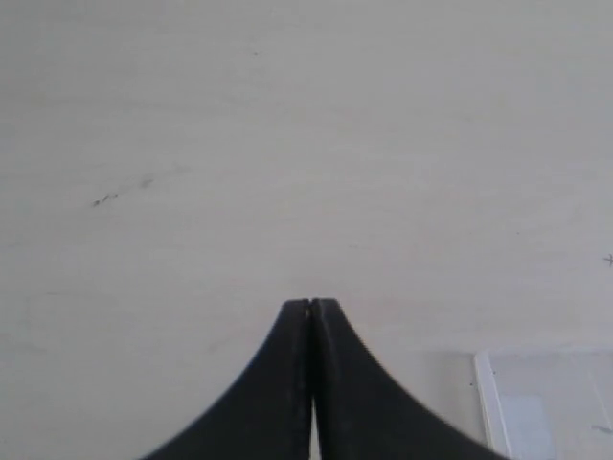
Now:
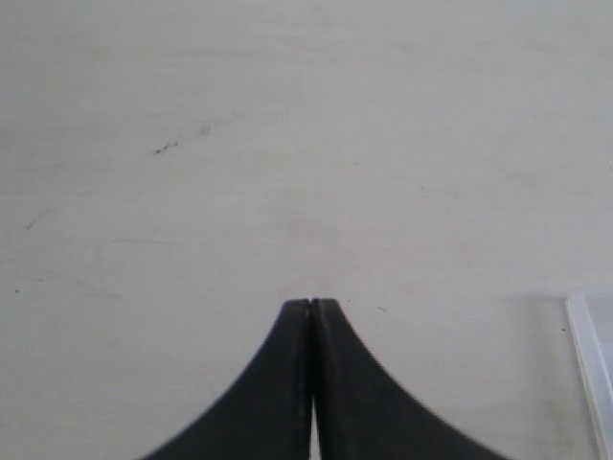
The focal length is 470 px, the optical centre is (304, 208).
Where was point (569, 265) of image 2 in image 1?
[477, 324]
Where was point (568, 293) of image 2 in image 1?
[475, 351]
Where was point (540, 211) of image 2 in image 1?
[454, 272]
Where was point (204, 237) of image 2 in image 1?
[137, 291]
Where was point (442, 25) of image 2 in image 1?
[376, 93]
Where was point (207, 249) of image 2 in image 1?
[139, 304]
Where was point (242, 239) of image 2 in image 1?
[176, 293]
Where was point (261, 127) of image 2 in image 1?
[201, 183]
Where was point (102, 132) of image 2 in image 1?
[39, 182]
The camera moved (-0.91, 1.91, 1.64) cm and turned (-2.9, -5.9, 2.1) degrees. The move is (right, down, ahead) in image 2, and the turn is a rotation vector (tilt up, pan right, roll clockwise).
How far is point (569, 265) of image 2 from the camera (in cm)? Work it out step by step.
Match in image 1: (477, 324)
Lens distortion: small
With the camera's turn undone = (477, 324) rotated by (2.9, 5.9, -2.1) degrees = (536, 296)
Shift in x = 536 - 569 = -33 px
Pixels from centre = 536 - 304 = 232 px
Depth = (focal length × move right - pixels from centre × move ahead) / shift = (470 × (-0.91) - 232 × 1.64) / (-33) = (-427.7 - 380.48) / (-33) = -808.18 / (-33) = 24.5 cm
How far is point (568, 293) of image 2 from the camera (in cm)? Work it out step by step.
Match in image 1: (475, 351)
Lens distortion: small
With the camera's turn undone = (475, 351) rotated by (2.9, 5.9, -2.1) degrees = (534, 324)
Shift in x = 534 - 568 = -34 px
Pixels from centre = 534 - 304 = 230 px
Depth = (focal length × move right - pixels from centre × move ahead) / shift = (470 × (-0.91) - 230 × 1.64) / (-34) = (-427.7 - 377.2) / (-34) = -804.9 / (-34) = 23.7 cm
